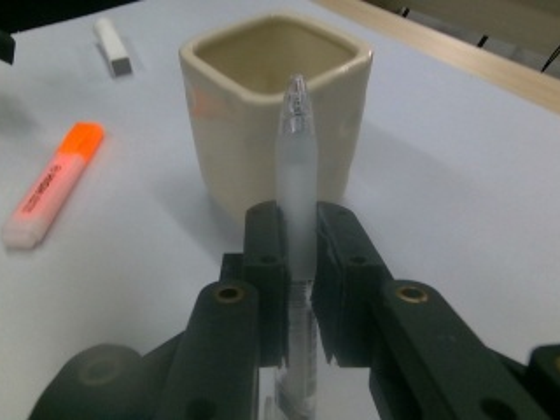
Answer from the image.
What margin of depth does the surface at (109,163) have over the surface at (440,287)?
Something like 6 cm.
